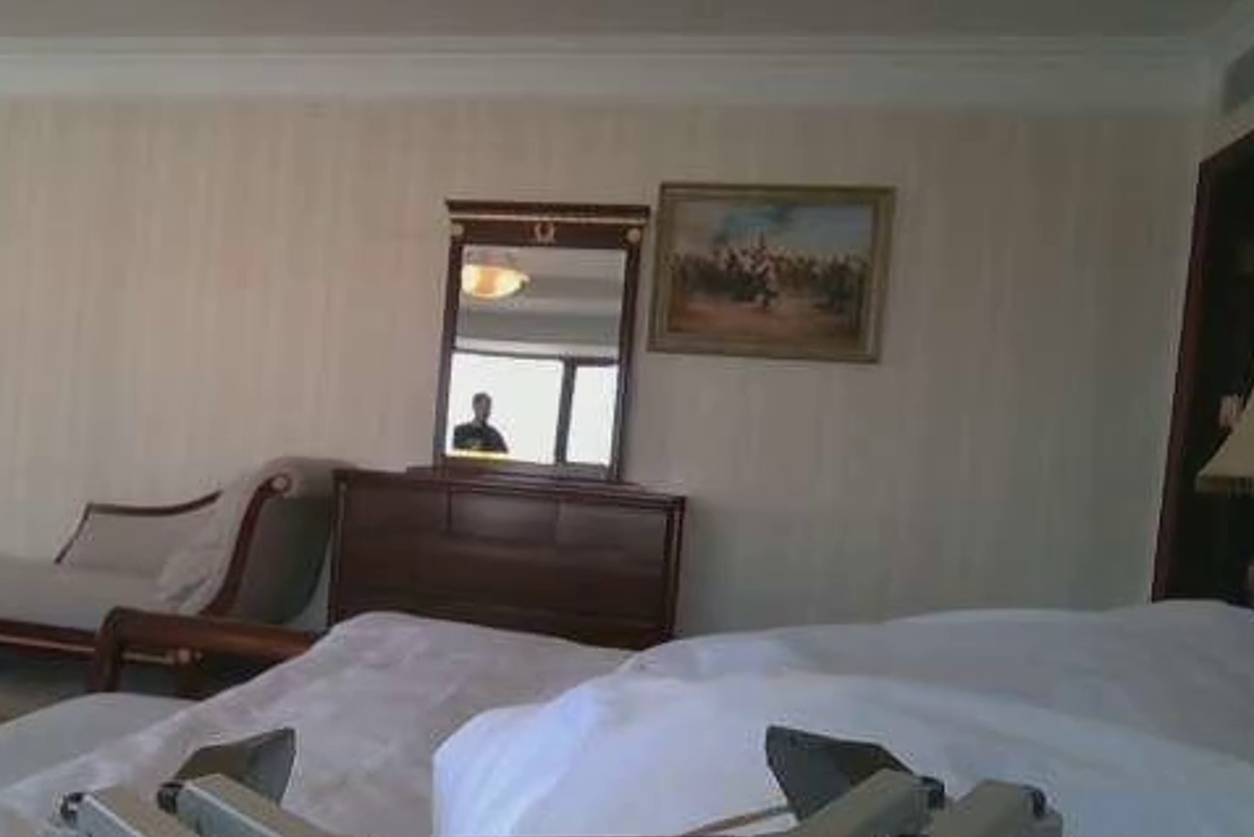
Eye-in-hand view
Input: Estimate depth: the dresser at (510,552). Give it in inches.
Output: 131.4
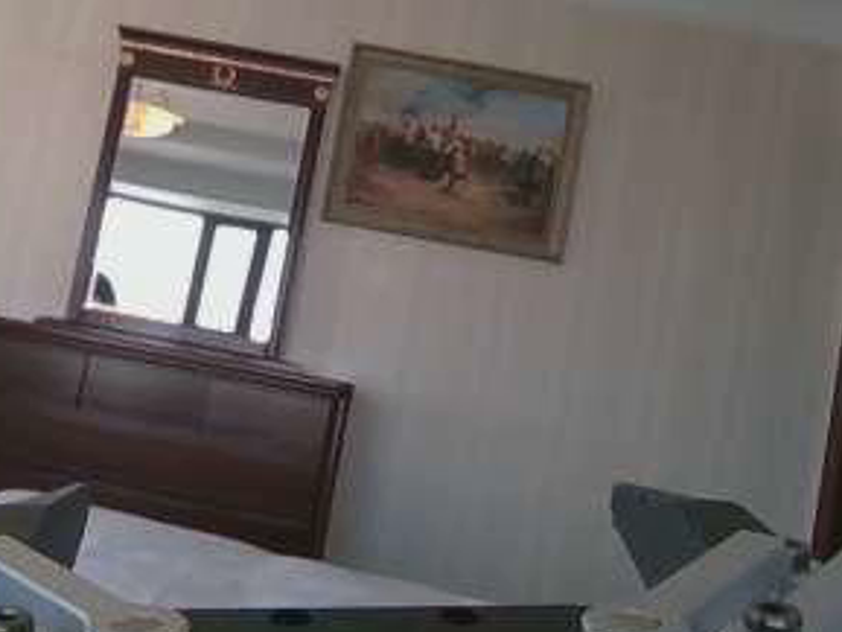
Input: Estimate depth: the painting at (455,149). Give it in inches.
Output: 148.2
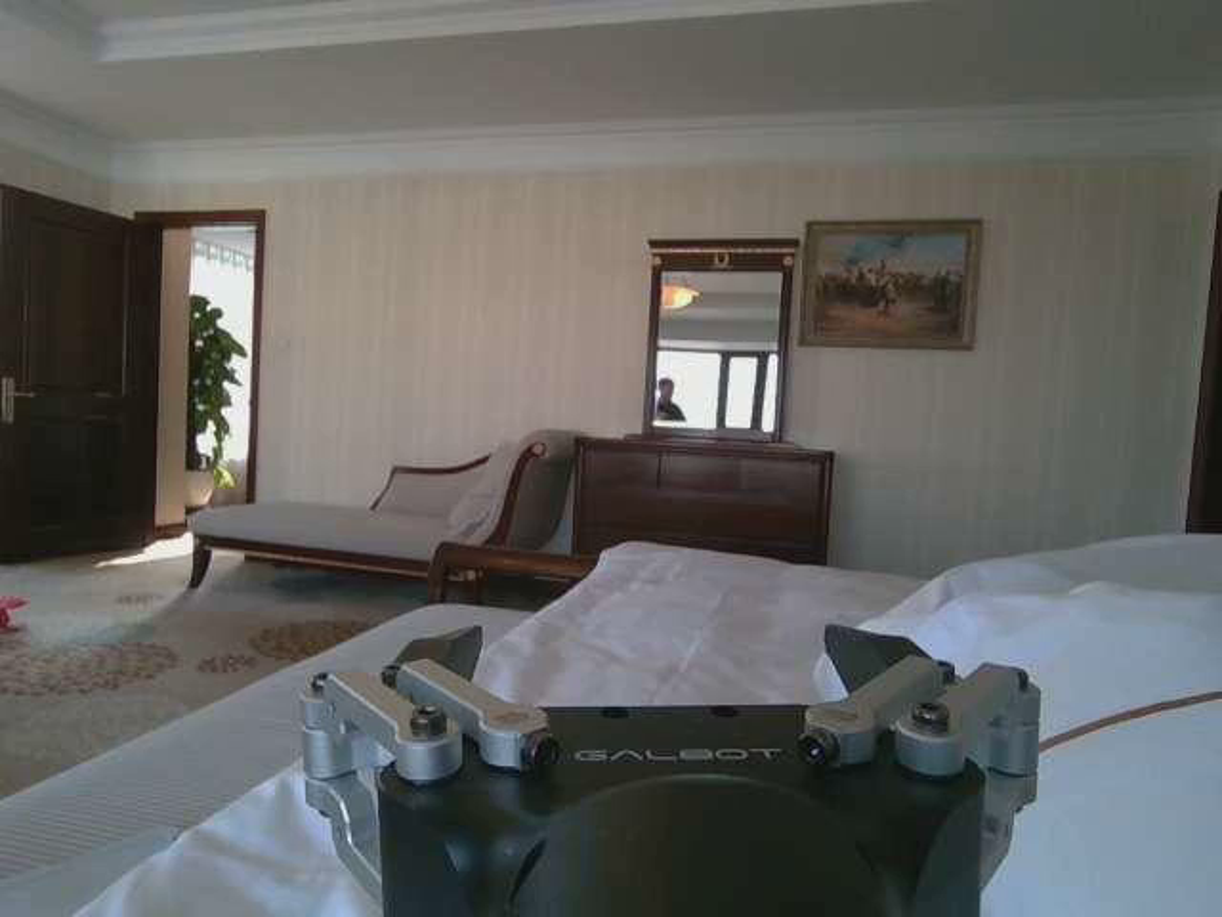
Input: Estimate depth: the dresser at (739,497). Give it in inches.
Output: 129.9
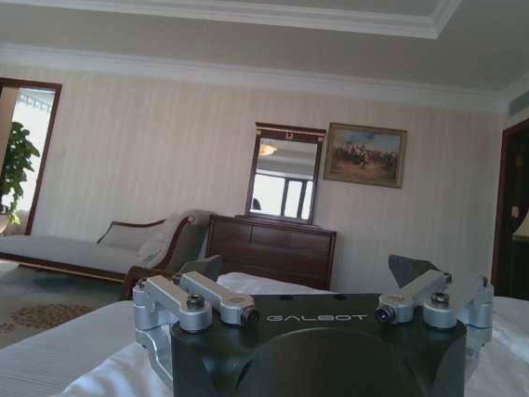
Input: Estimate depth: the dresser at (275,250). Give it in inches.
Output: 127.9
